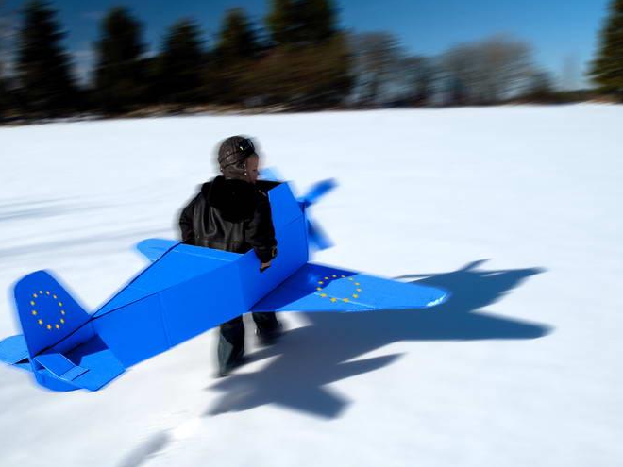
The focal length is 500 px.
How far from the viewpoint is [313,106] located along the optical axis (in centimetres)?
1970

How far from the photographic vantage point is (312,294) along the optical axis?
2.36 metres

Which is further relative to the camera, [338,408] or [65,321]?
[338,408]

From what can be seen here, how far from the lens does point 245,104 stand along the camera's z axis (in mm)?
21298

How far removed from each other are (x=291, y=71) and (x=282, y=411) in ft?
62.3

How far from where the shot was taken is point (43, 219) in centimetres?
531

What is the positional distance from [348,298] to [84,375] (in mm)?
1102

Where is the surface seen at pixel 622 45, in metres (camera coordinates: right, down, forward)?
(10.30, -6.22, 16.55)

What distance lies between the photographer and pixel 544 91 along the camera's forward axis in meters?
16.8

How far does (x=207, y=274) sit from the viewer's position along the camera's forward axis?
6.88 ft

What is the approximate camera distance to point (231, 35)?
23.1 metres

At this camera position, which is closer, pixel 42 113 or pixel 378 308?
pixel 378 308

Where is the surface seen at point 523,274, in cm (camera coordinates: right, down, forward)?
(149, 29, 351)

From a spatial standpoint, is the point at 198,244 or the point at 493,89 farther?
the point at 493,89

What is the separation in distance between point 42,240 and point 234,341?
10.3 ft

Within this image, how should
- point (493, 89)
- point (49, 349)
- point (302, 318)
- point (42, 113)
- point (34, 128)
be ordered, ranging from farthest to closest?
point (42, 113), point (493, 89), point (34, 128), point (302, 318), point (49, 349)

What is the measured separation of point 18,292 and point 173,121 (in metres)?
13.8

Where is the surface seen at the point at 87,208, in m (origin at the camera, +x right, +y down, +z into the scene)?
(-2.55, -0.29, 5.72)

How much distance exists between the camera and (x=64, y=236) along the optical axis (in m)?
4.75

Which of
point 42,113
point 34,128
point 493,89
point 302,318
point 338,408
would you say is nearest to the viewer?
point 338,408

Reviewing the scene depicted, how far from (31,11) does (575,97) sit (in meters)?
22.7

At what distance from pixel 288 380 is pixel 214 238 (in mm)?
757

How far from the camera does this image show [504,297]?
10.4 feet
